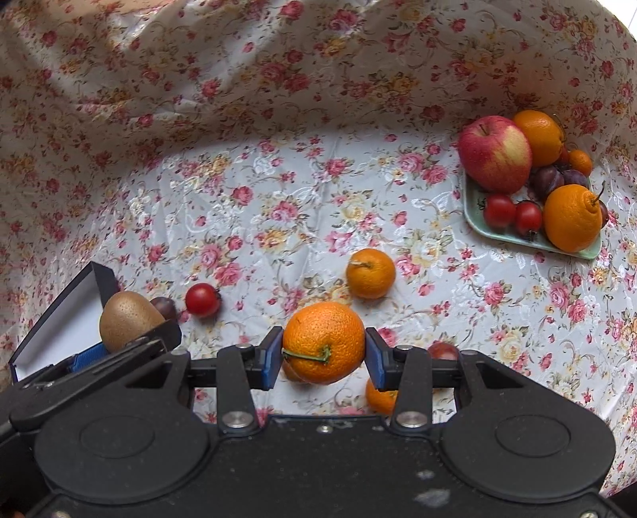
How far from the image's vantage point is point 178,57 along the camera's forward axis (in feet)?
0.852

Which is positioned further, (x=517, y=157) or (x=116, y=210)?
(x=116, y=210)

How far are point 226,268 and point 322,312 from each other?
18.9cm

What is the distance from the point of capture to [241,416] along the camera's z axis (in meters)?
0.056

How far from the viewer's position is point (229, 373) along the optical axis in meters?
0.075

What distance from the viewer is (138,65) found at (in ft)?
0.804

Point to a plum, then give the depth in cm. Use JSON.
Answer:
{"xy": [164, 306], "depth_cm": 26.1}

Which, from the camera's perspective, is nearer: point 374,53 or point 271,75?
point 374,53

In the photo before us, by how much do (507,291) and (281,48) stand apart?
0.326m

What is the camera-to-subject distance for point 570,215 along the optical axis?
20.4 centimetres

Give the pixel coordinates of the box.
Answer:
(60, 319)

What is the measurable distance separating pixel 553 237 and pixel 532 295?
6.2cm

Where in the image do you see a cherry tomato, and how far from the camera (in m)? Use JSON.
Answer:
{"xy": [202, 300], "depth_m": 0.257}

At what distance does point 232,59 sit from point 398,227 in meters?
0.253

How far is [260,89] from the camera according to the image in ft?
0.967

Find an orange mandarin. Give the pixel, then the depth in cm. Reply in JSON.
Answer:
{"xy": [323, 342], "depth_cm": 12.1}

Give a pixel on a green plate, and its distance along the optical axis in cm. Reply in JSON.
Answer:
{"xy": [538, 243], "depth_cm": 24.6}

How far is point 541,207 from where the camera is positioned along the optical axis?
262 millimetres

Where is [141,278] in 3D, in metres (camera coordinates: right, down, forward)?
(-0.219, 0.021, 0.301)

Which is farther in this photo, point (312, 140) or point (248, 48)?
point (312, 140)

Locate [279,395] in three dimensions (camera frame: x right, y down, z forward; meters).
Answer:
(-0.042, 0.121, 0.245)

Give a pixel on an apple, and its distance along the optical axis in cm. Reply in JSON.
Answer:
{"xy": [496, 154], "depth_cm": 21.8}

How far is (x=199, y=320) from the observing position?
276 mm
